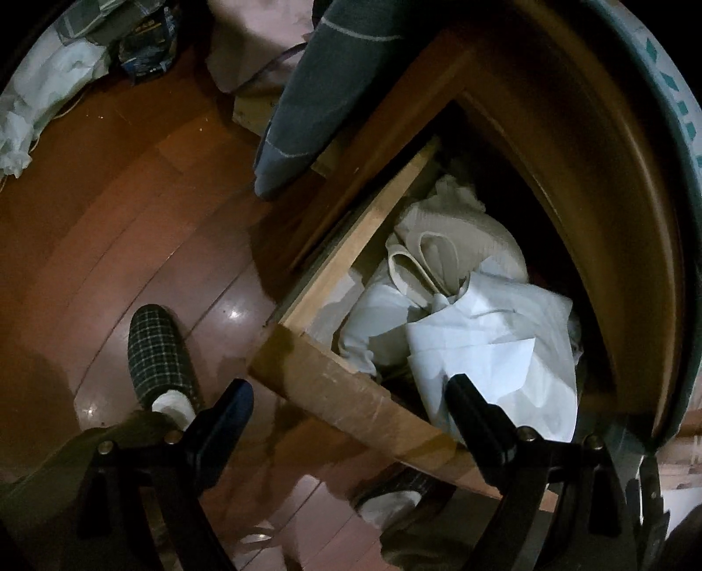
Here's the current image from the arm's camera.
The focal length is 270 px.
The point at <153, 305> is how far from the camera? 0.353 metres.
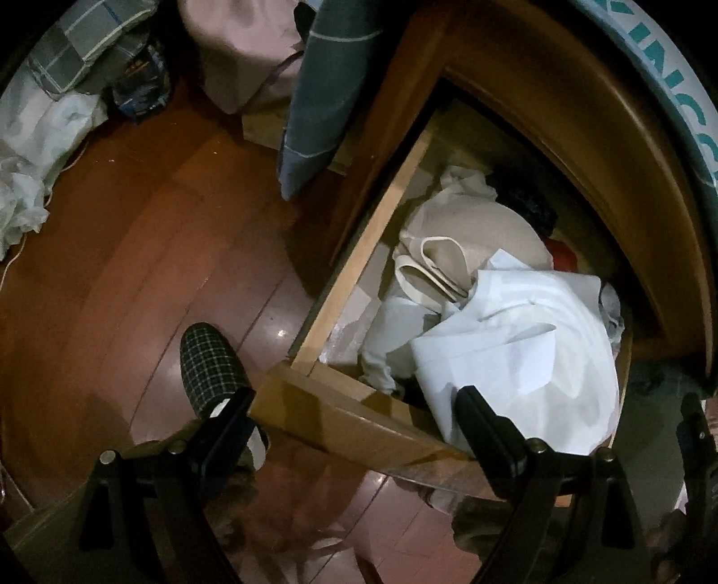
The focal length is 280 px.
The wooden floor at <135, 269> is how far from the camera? 0.407 metres.
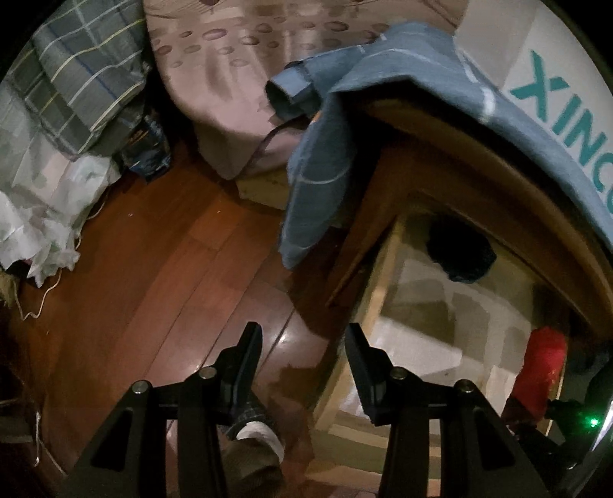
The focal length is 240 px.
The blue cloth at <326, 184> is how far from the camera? 0.145 metres.
